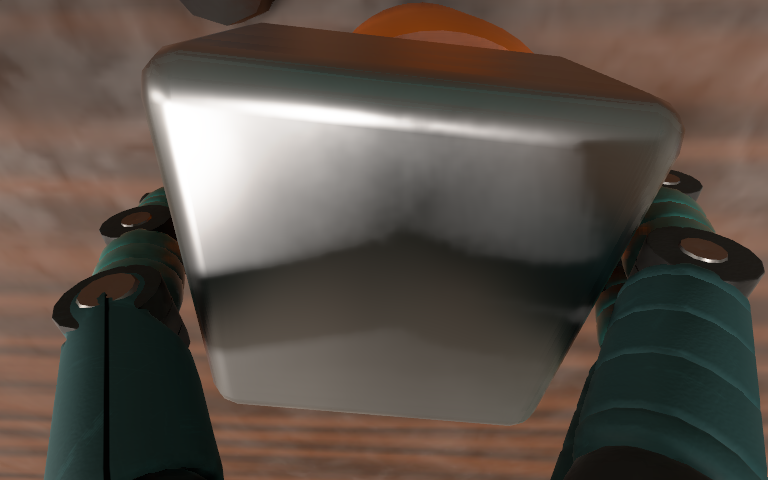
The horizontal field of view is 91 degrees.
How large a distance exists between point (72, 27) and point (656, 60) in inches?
10.52

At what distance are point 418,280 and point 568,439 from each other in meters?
0.040

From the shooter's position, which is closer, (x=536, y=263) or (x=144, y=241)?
(x=536, y=263)

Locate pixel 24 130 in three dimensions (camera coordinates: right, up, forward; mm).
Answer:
(-190, 58, 198)

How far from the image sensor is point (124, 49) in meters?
0.175

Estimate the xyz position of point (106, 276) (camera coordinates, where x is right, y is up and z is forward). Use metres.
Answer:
(-0.060, -0.008, 0.081)

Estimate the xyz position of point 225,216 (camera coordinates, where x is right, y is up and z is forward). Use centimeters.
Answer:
(-2.8, 0.4, 6.7)

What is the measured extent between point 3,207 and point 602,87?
1.021 feet

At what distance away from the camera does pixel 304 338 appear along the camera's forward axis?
84 millimetres

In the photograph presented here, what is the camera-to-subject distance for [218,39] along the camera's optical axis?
0.063 m

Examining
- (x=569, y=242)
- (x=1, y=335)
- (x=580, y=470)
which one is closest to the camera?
(x=580, y=470)

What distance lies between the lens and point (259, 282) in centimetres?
7.5

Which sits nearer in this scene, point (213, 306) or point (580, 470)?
point (580, 470)

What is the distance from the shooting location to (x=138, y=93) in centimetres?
18.6

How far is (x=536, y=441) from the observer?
0.354 meters

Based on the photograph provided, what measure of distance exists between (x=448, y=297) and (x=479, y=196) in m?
0.023

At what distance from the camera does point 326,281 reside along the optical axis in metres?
0.074

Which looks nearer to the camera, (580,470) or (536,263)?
(580,470)

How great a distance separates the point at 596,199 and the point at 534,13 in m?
0.139

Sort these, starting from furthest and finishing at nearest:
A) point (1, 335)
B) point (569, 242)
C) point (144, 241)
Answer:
point (1, 335) > point (144, 241) > point (569, 242)

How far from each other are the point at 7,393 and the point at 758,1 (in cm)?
57.5

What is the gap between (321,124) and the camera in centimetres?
5.7

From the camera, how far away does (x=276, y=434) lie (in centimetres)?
36.0
